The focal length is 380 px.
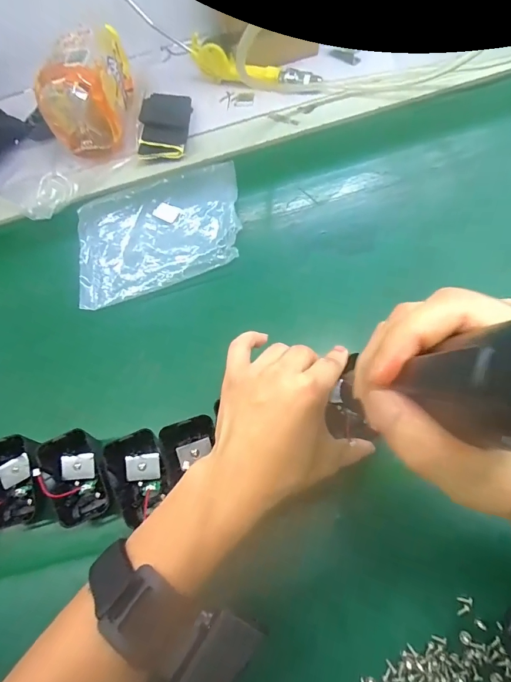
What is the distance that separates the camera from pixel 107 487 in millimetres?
300

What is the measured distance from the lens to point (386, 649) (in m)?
0.247

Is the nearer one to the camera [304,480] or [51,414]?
[304,480]

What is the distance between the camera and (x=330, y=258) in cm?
41.3

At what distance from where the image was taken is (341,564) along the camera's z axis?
271 mm

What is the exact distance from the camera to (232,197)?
1.410ft

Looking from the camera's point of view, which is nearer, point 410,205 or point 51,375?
point 410,205

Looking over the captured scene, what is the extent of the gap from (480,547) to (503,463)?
0.168 m

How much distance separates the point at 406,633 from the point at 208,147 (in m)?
0.521

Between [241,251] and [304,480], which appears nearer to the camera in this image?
[304,480]

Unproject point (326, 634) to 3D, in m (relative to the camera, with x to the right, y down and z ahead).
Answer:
(0.048, 0.199, 0.255)

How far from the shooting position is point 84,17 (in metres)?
0.693

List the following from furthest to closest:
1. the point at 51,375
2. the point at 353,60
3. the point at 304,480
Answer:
the point at 51,375 → the point at 353,60 → the point at 304,480

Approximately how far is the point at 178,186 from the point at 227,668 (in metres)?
0.444

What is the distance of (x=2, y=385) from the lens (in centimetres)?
67.3

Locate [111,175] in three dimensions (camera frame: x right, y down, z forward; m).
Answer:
(-0.179, -0.207, 0.470)

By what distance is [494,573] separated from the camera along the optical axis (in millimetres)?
248

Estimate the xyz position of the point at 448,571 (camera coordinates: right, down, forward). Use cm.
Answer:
(13.2, 15.7, 25.6)

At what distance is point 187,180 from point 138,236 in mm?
93

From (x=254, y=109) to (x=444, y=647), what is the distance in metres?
0.578

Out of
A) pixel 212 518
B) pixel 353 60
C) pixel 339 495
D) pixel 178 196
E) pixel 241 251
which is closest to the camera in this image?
pixel 212 518

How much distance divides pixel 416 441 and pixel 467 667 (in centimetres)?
20.9

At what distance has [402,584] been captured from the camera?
0.853ft
